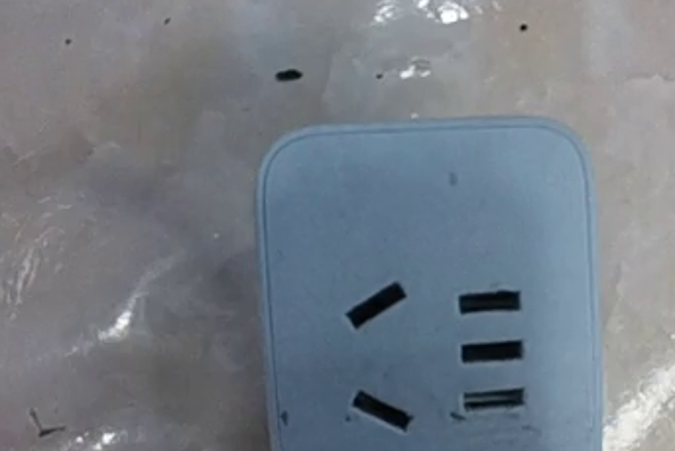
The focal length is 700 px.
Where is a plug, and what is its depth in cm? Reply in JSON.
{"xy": [431, 341], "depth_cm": 8.3}
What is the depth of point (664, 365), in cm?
15.4
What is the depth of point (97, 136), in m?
0.126
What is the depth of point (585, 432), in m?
0.084
